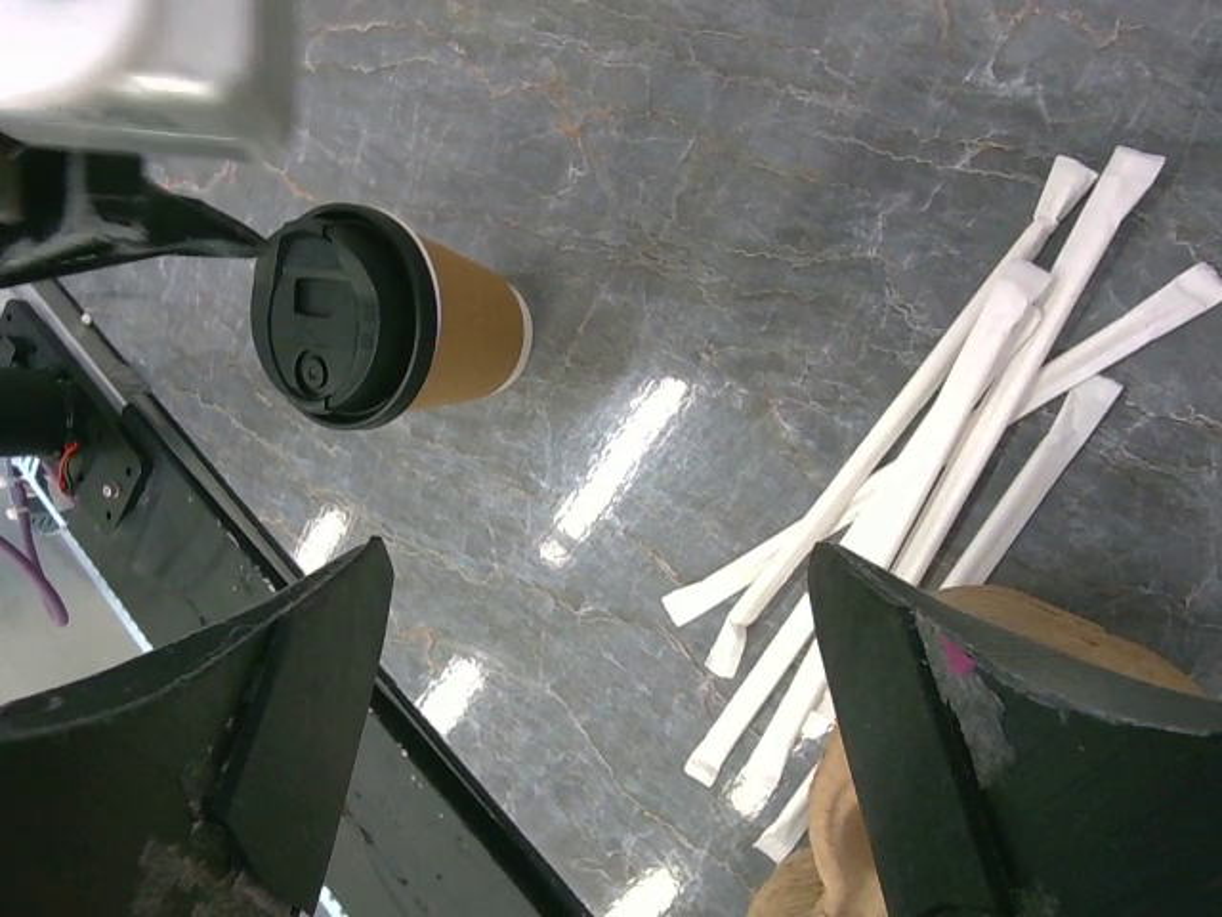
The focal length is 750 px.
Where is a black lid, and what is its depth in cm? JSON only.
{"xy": [340, 300], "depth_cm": 27.8}
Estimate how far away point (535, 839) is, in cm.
38.6
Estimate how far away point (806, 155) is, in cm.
30.8
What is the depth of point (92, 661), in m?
0.549
